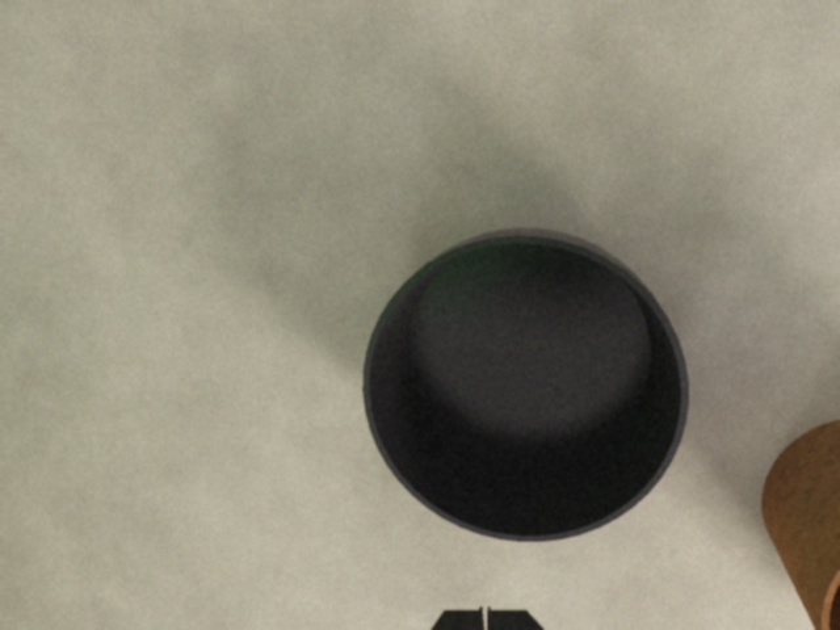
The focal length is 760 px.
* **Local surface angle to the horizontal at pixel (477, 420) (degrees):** 0
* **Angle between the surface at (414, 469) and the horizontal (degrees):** 89
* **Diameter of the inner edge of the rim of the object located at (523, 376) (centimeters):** 10
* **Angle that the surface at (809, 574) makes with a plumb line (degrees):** 0
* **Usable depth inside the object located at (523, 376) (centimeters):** 5
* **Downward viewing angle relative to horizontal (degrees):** 73
